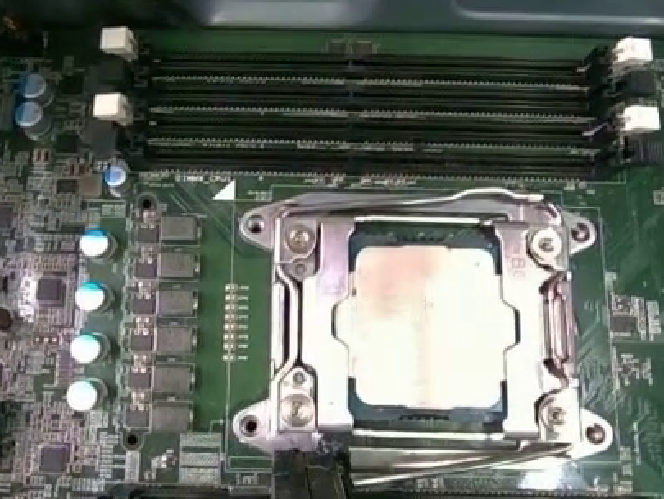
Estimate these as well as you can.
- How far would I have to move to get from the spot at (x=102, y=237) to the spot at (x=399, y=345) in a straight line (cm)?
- 8.7 cm.
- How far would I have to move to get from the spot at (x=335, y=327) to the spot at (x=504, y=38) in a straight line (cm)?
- 10.5 cm.
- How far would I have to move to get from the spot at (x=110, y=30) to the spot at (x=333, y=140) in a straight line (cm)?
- 7.2 cm.
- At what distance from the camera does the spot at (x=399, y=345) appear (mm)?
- 180 mm.
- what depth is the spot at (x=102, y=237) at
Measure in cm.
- 17.6 cm.
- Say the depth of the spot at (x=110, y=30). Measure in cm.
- 17.8 cm.
